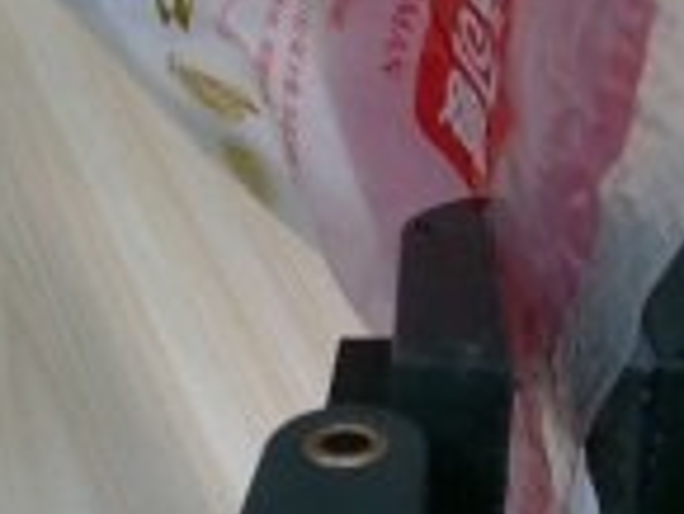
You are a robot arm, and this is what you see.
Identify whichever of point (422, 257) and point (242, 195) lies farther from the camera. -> Point (242, 195).
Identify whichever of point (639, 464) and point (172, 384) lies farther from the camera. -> Point (172, 384).
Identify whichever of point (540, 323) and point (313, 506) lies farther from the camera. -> Point (540, 323).
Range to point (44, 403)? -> 32.0 cm.
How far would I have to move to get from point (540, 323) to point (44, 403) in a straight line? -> 25.6 cm.
